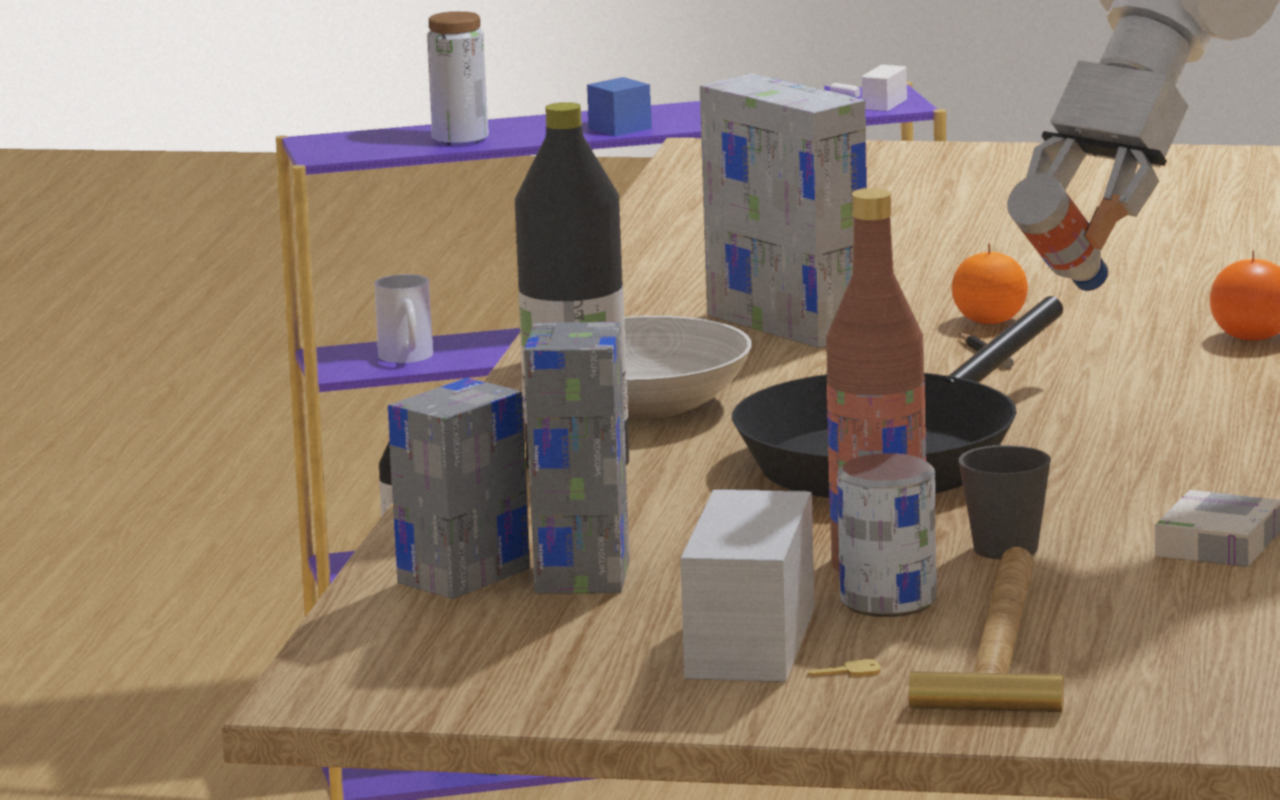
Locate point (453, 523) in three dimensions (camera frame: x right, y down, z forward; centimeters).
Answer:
(-14.5, 9.6, 343.8)

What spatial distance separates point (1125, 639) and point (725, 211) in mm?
921

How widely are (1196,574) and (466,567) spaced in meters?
0.569

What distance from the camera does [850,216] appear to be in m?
4.050

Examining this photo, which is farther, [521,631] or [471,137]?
[471,137]

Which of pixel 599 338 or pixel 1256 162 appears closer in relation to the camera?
pixel 599 338

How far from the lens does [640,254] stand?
4.386m

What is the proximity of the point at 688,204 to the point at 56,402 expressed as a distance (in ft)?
8.745

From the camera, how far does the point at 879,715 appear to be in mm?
3189

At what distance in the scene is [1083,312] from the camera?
13.582ft

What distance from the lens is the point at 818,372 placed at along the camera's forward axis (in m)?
3.989

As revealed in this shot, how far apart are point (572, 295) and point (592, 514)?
0.987 ft

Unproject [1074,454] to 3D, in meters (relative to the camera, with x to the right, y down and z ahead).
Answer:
(0.367, 0.046, 3.740)

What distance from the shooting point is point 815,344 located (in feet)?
13.325

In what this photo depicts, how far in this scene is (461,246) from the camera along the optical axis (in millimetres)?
7835

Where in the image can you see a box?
(577,457)

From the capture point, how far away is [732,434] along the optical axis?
150.62 inches
